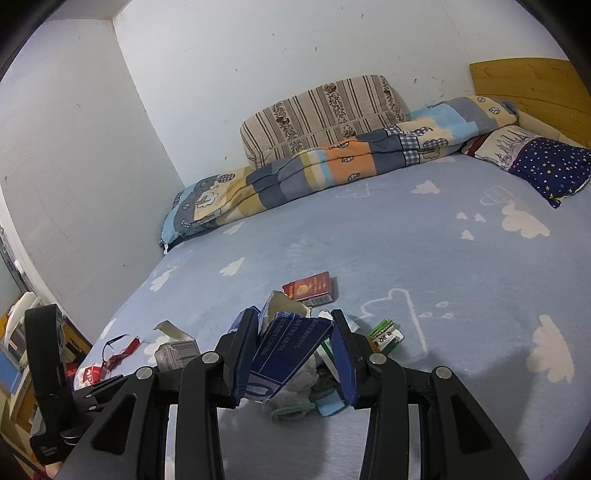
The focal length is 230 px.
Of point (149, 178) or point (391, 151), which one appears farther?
point (149, 178)

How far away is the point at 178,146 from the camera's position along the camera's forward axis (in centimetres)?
117.8

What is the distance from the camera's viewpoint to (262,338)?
0.355 feet

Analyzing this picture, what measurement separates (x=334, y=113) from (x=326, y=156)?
28.6 centimetres

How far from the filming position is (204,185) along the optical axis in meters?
1.141

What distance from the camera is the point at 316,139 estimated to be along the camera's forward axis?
92.7 centimetres

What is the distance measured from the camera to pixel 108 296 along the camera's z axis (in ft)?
2.308

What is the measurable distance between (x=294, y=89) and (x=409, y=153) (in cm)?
67.8

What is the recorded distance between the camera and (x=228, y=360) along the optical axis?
0.074 m

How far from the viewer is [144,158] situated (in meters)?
1.024

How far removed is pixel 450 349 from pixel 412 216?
0.343 m

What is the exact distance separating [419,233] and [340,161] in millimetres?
474

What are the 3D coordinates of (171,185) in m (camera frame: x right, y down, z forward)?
(-0.736, -0.433, 1.215)

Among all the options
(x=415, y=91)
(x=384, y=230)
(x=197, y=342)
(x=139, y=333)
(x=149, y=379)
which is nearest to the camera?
(x=149, y=379)

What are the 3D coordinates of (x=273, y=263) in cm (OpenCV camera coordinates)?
(-4.2, 1.8, 54.3)

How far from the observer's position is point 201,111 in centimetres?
104.0

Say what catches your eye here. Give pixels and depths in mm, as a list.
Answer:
- grey cloth (295,398): 214 mm
- blue box (288,355): 109 mm

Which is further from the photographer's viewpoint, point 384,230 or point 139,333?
point 139,333
